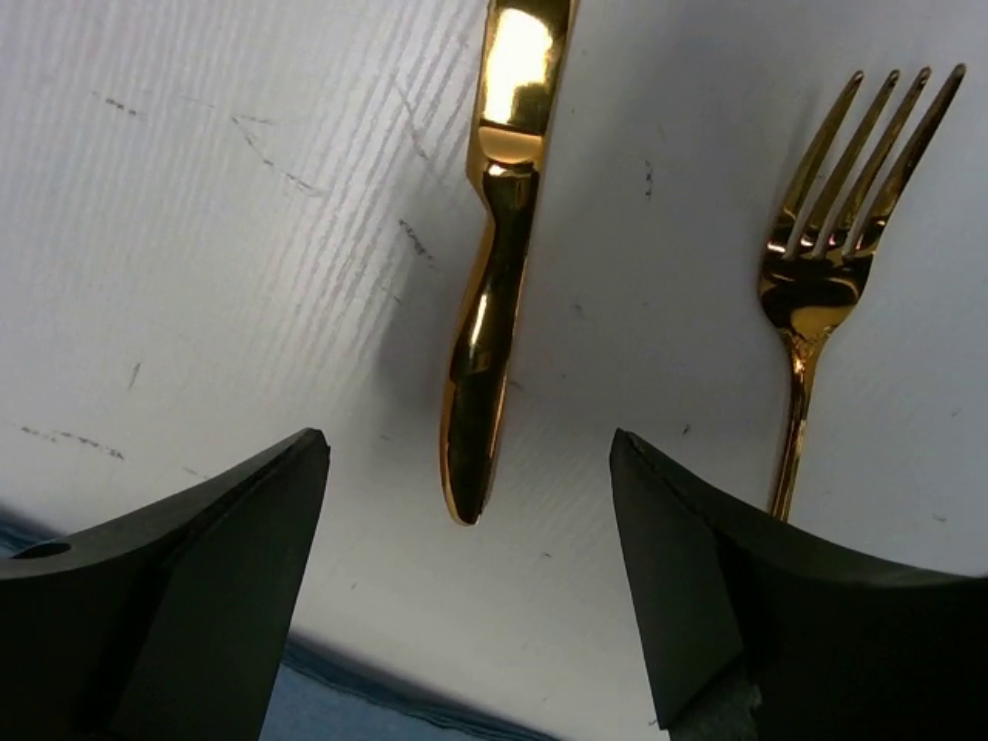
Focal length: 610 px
Query: Along the approach direction, how far must the gripper still advance to reach the gold fork at pixel (811, 284)? Tell me briefly.
Result: About 3.3 cm along the axis.
Query: How far must the jaws travel forward to reach the level of the gold utensil at pixel (527, 39)? Tell me briefly.
Result: The gold utensil at pixel (527, 39): 6.2 cm.
Query: How far sideways must you move the gripper to be aligned with the gold fork at pixel (811, 284)? Answer in a sentence.
Result: I'd say 8.6 cm to the right.
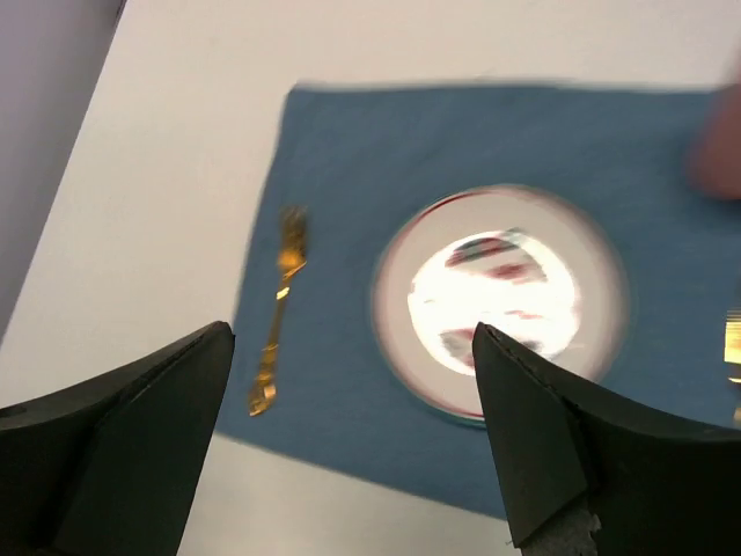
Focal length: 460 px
Query: Along the approach direction, how far must the gripper still advance to reach the plate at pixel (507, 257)? Tell me briefly.
Result: About 18.2 cm along the axis.
Query: How far must the jaws travel forward to reach the level of the gold fork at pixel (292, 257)? Tell me briefly.
Result: The gold fork: 22.3 cm.
Query: How far sideways must you move the gripper to be aligned with the plate? Answer in a sentence.
Result: I'd say 12.2 cm to the right.
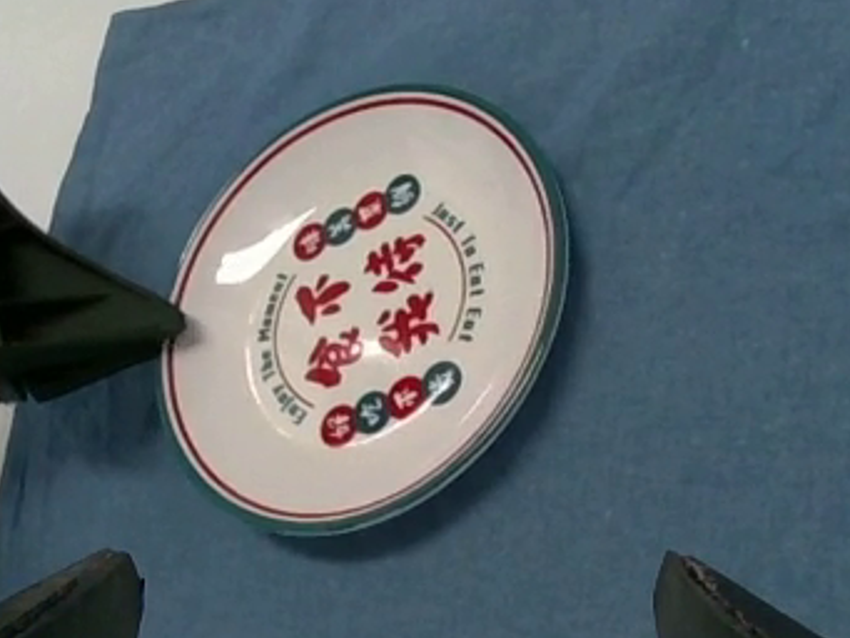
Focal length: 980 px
Query: Along the approach direction, how far must the gripper still advance to reach the plate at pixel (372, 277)? Tell me briefly.
Result: About 25.2 cm along the axis.
Query: How far sideways must you move the gripper to be aligned with the plate? Answer in a sentence.
Result: I'd say 2.3 cm to the left.
